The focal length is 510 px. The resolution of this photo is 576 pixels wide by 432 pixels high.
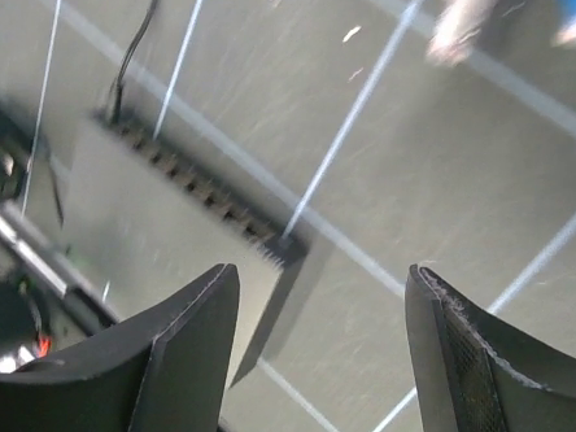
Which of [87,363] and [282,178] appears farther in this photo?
[282,178]

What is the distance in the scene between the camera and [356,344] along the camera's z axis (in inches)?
10.68

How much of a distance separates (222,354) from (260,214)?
15.8 cm

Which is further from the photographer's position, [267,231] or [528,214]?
[267,231]

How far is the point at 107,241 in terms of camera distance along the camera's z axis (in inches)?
12.95

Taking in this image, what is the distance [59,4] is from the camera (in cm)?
32.6

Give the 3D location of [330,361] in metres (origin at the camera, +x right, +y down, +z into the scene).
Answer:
(0.024, 0.082, 0.286)

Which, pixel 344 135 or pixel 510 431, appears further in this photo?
pixel 344 135

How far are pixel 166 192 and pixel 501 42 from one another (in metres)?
0.183

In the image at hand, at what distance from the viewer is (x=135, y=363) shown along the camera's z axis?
0.252 feet

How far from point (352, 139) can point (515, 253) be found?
89 millimetres

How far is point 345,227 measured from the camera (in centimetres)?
25.3

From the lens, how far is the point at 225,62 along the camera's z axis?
0.873 feet

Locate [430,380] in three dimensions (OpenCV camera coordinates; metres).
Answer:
(0.033, 0.039, 0.117)

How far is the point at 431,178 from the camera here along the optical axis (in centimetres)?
21.9

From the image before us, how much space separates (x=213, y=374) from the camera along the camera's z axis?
120 millimetres

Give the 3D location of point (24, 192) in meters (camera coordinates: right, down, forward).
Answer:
(-0.207, -0.018, 0.415)

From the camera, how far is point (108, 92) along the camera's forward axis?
32.4 cm

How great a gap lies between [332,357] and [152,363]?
21.6cm

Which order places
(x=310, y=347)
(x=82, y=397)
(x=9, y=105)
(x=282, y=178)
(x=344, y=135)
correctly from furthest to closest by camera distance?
(x=9, y=105) > (x=310, y=347) > (x=282, y=178) > (x=344, y=135) > (x=82, y=397)

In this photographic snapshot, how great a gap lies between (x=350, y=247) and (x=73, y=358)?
0.614 feet

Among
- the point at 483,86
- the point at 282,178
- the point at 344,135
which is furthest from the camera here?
the point at 282,178
